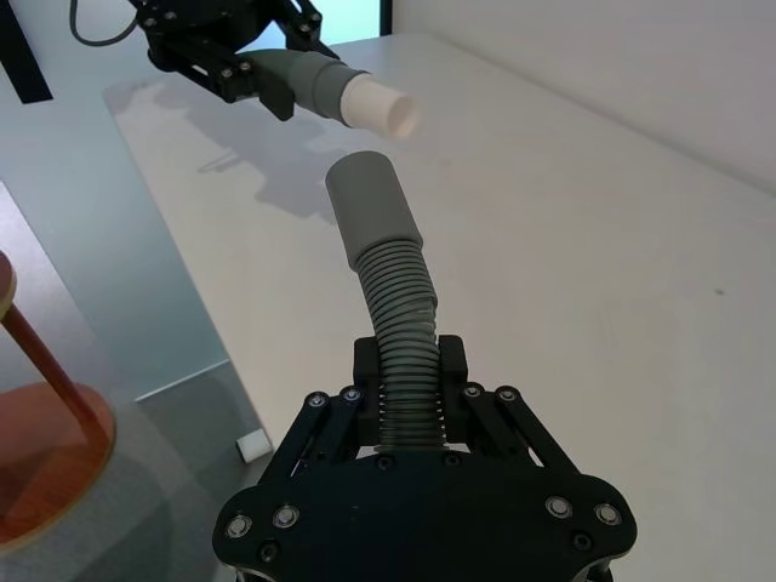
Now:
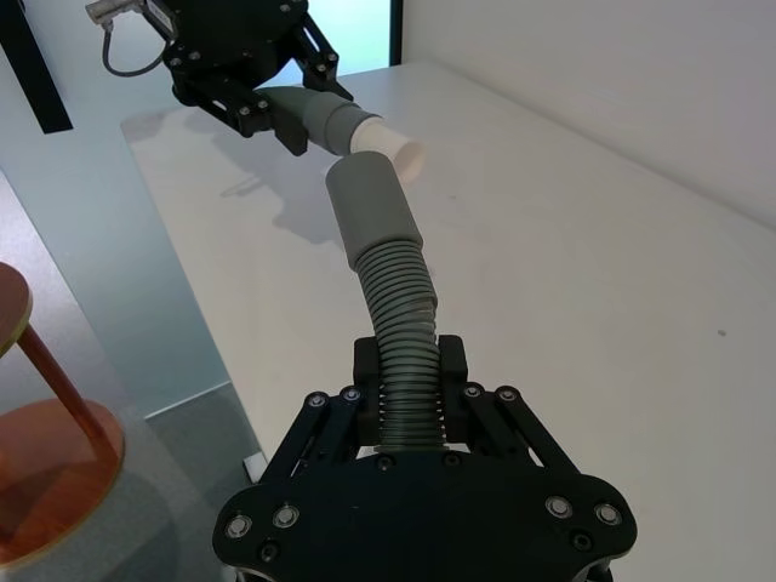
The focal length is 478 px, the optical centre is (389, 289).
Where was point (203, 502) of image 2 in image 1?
[196, 483]
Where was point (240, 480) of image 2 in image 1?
[234, 461]
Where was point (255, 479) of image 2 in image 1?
[249, 460]
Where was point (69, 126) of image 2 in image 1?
[48, 96]
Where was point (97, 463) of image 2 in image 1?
[88, 446]
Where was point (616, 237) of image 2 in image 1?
[615, 205]
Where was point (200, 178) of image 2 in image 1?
[186, 148]
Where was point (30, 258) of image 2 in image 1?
[14, 241]
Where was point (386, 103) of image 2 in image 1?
[376, 70]
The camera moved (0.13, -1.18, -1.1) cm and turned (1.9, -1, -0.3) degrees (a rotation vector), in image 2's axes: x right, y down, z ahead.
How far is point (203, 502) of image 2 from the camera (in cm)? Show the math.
In image 1: (196, 483)
Lens distortion: small
Without the rotation = (196, 483) rotated by (-1.9, 1, 0.3) degrees = (202, 499)
Disparity in y = 499 − 502 = -3 px, too small to triangulate
Estimated depth ≈ 119.4 cm
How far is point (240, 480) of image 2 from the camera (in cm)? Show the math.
In image 1: (234, 461)
Lens distortion: small
Without the rotation = (234, 461) rotated by (-1.9, 1, 0.3) degrees = (240, 477)
Disparity in y = 477 − 480 = -3 px, too small to triangulate
Estimated depth ≈ 122.5 cm
